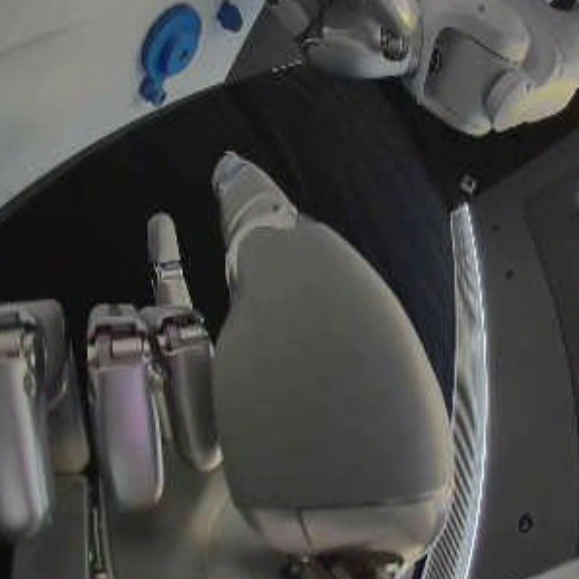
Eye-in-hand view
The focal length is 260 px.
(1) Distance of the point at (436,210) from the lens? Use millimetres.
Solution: 1681 millimetres.
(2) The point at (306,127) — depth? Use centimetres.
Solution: 96.9 centimetres.
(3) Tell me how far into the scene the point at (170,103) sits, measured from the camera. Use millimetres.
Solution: 250 millimetres.
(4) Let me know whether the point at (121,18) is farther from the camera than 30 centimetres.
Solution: No.
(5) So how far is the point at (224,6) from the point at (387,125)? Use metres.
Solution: 1.686 metres.
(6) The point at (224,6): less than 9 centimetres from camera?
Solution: No.
